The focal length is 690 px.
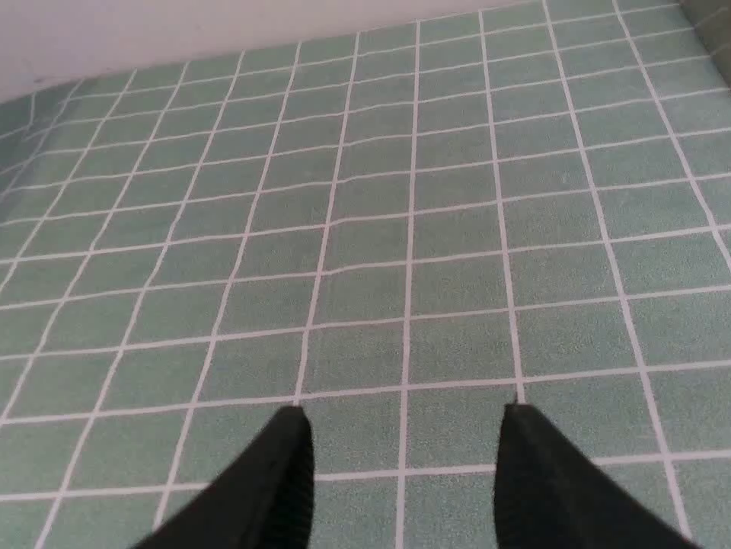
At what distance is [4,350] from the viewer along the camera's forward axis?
354mm

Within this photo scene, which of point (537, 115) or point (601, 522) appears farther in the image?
point (537, 115)

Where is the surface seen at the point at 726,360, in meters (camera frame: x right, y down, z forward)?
(0.139, 0.033, 0.260)

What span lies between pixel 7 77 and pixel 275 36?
23.0 cm

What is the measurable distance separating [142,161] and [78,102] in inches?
5.24

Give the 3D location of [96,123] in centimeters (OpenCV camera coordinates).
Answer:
(-20.0, -11.2, 52.5)

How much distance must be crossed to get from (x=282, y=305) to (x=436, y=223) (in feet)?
0.298

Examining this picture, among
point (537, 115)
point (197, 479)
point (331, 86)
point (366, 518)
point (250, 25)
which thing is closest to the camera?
point (366, 518)

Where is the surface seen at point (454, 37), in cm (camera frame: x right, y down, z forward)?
(6.6, -17.5, 51.0)

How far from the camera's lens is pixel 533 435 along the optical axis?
101mm

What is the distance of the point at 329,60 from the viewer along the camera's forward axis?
0.525m

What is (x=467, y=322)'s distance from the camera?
0.993 ft

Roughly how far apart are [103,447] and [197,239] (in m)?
0.135

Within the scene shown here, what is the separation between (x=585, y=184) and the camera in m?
0.357

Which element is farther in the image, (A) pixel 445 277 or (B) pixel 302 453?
(A) pixel 445 277

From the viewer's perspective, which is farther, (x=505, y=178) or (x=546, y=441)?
(x=505, y=178)

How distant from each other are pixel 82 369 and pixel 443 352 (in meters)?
0.173

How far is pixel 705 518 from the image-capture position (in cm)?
21.8

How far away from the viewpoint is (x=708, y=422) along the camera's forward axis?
0.243 meters

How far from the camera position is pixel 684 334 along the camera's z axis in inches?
10.77

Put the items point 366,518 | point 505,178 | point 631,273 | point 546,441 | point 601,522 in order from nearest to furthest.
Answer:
1. point 601,522
2. point 546,441
3. point 366,518
4. point 631,273
5. point 505,178

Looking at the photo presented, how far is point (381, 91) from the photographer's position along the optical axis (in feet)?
1.553

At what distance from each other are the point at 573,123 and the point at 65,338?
0.301m
